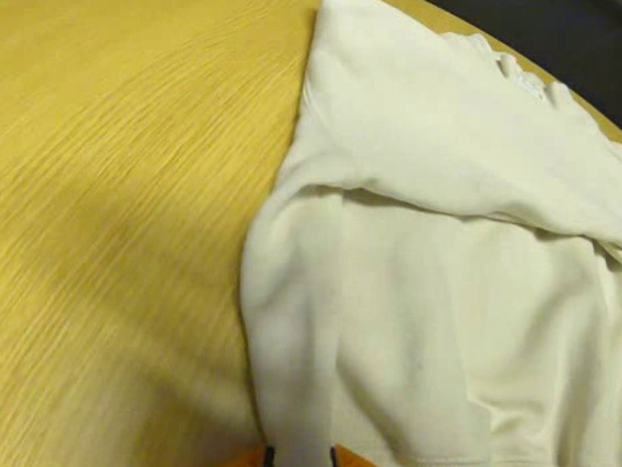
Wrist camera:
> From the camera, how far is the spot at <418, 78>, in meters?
0.260 meters
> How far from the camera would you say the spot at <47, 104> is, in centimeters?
17.7 centimeters
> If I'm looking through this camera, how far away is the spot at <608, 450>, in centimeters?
14.5 centimeters
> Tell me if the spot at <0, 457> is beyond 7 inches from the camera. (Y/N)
N
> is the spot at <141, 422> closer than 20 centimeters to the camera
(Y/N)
Y
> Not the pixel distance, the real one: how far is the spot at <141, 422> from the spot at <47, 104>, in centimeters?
17.6 centimeters
